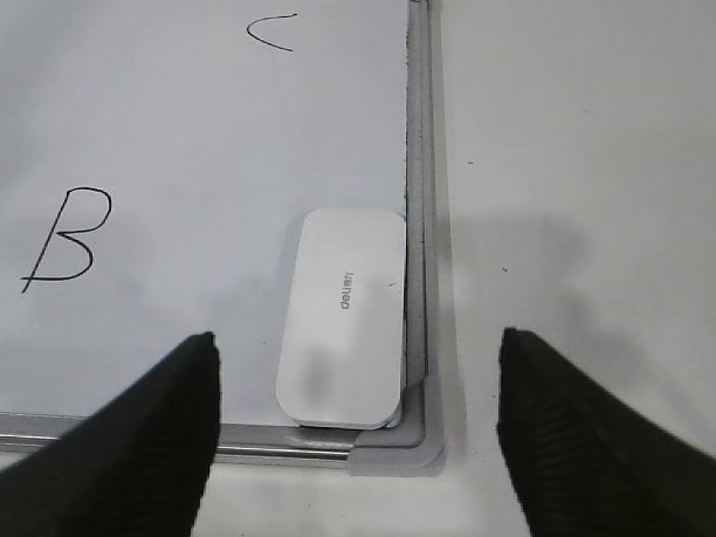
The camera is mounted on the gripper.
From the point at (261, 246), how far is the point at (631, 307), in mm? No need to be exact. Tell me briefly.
They're about 226 millimeters apart.
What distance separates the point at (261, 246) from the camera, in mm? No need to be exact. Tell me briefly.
Around 363 millimeters.
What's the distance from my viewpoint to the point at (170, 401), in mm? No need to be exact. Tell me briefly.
It's 94 millimeters away.
